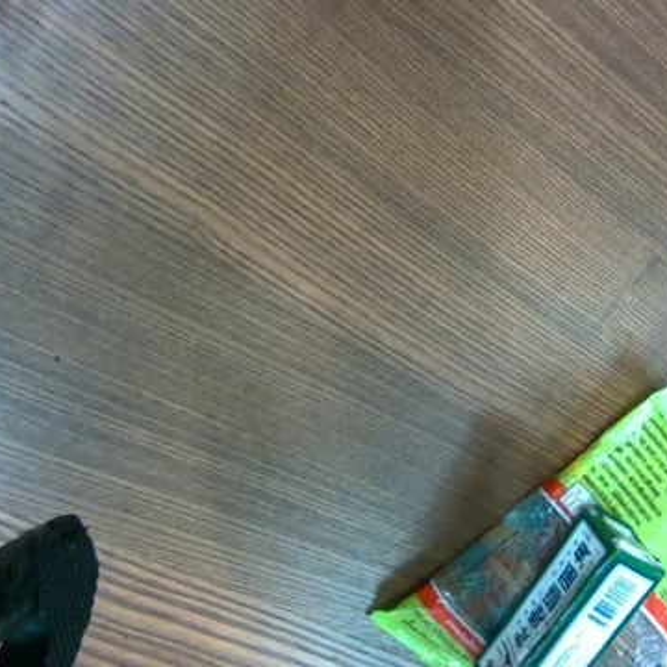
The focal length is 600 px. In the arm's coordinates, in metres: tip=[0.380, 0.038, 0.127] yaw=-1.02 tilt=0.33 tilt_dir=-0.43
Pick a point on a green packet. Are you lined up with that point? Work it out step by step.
Green packet: at (660, 469)
Spot straight below the gripper: (291, 325)
Gap right in the picture ≈ 0.158 m
Gap up in the picture ≈ -0.073 m
Picture right, in the arm's axes = (cos(yaw), sin(yaw)) = (cos(-1.02), sin(-1.02)) = (0.523, -0.852)
Picture up, in the arm's axes = (-sin(yaw), cos(yaw)) = (0.852, 0.523)
Move = gap right * picture right + gap up * picture up = 0.158 * (0.523, -0.852) + (-0.073) * (0.852, 0.523) = (0.020, -0.173) m
Goal = tip + move = (0.380, 0.038) + (0.020, -0.173) = (0.400, -0.135) m
Distance to move = sqrt(0.020^2 + (-0.173)^2) = 0.174 m
Lined up (within 0.02 m)? 0.174 >= 0.02, so no
